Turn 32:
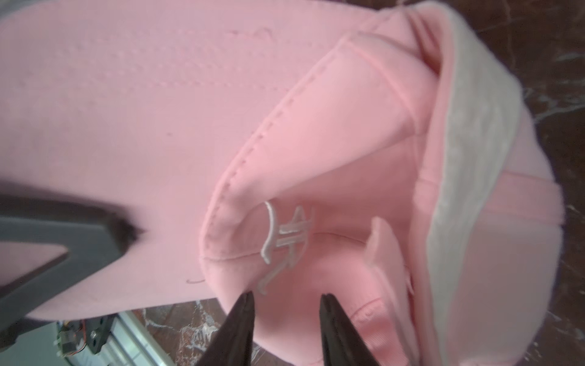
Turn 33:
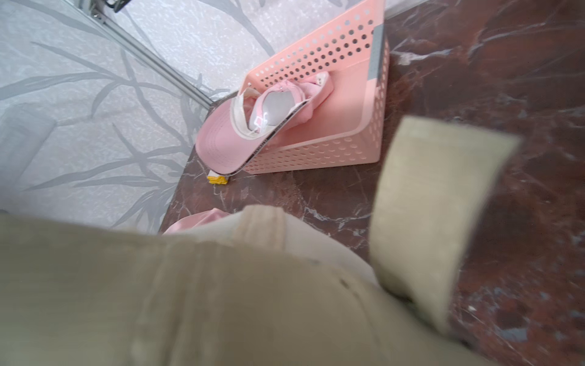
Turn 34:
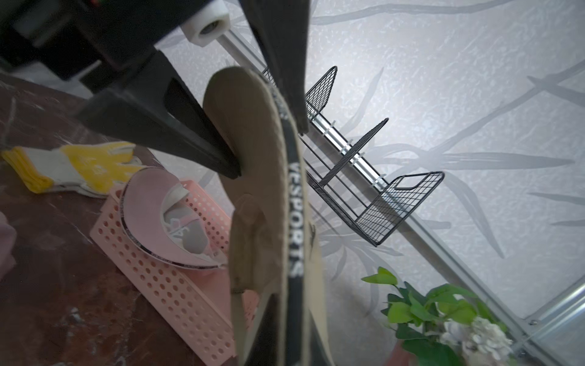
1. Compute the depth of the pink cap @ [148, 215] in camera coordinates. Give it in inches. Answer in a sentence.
From the lens, the pink cap @ [148, 215] is about 11.2 inches away.
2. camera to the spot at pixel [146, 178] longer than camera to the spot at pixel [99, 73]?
yes
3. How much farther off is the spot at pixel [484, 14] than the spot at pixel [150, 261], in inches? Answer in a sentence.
Along the optical axis, the spot at pixel [484, 14] is offset behind the spot at pixel [150, 261] by 7.2 inches.
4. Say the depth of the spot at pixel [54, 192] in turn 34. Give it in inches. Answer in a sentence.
The camera is separated from the spot at pixel [54, 192] in turn 34 by 12.4 inches.
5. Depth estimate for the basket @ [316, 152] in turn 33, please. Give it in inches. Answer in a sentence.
The basket @ [316, 152] in turn 33 appears at a camera distance of 11.0 inches.
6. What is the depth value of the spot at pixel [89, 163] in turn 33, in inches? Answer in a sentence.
The distance between the lens and the spot at pixel [89, 163] in turn 33 is 23.5 inches.
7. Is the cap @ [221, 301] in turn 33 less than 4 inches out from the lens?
yes
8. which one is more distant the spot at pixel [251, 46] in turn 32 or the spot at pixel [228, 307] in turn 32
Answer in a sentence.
As for the spot at pixel [251, 46] in turn 32 and the spot at pixel [228, 307] in turn 32, the farther away is the spot at pixel [228, 307] in turn 32.
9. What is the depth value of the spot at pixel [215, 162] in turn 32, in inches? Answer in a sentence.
The camera sees the spot at pixel [215, 162] in turn 32 at a depth of 2.8 inches.
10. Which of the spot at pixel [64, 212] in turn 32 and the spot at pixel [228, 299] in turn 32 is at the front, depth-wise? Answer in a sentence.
Of the spot at pixel [64, 212] in turn 32 and the spot at pixel [228, 299] in turn 32, the camera is closer to the spot at pixel [64, 212] in turn 32.
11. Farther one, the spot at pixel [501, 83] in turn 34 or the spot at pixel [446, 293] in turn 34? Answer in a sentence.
As for the spot at pixel [501, 83] in turn 34 and the spot at pixel [446, 293] in turn 34, the farther away is the spot at pixel [501, 83] in turn 34.
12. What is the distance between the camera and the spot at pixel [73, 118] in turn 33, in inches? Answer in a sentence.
The depth at the spot at pixel [73, 118] in turn 33 is 22.4 inches.
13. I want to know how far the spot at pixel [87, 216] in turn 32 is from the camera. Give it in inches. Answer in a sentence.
The distance between the camera and the spot at pixel [87, 216] in turn 32 comes out to 2.6 inches.
